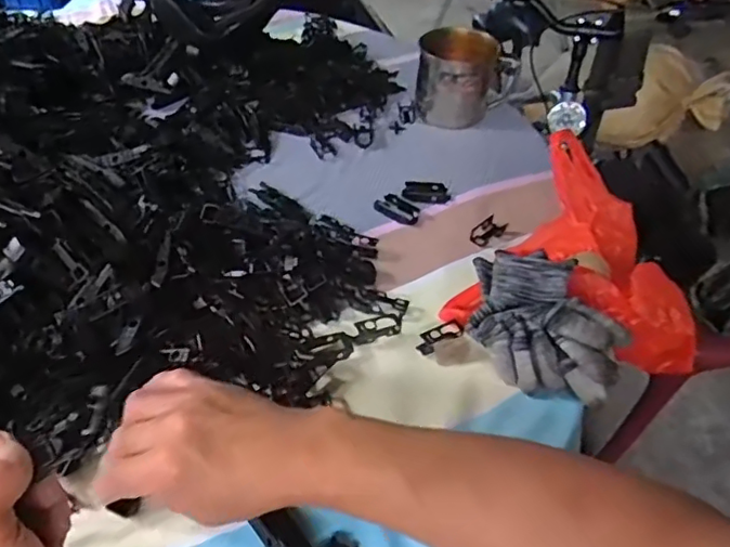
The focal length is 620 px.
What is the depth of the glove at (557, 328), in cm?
49.7
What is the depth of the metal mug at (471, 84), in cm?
75.9
